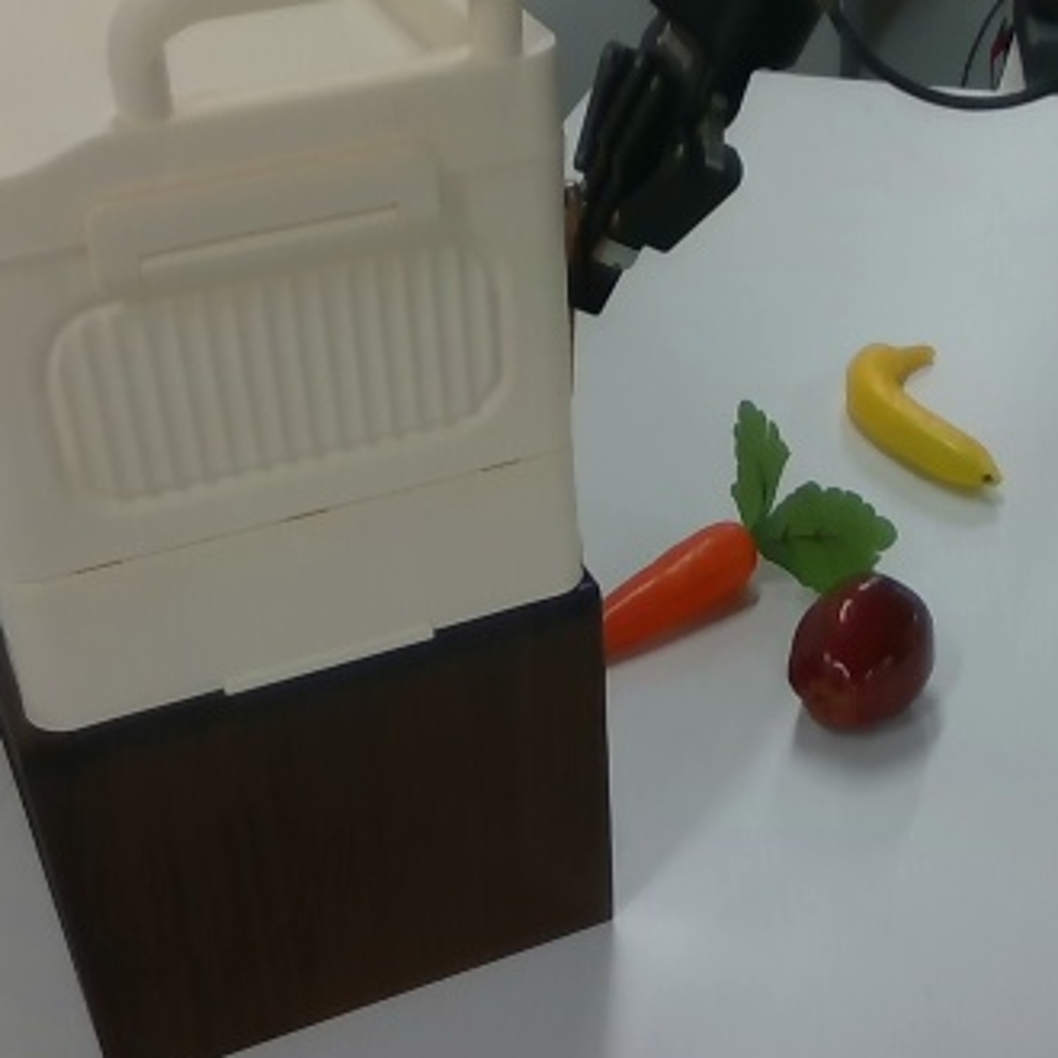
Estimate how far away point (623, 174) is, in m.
0.800
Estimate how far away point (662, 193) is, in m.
0.774
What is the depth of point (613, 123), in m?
0.818
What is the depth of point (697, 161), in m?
0.757
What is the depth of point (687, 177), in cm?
76.5
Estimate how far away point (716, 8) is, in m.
0.756
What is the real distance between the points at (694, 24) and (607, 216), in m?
0.088
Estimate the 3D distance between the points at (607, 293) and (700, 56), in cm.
10.9
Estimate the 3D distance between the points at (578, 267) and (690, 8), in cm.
12.1
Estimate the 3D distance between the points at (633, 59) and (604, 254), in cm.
8.1
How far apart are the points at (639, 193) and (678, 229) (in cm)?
2.2
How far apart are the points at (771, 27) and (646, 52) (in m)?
0.064
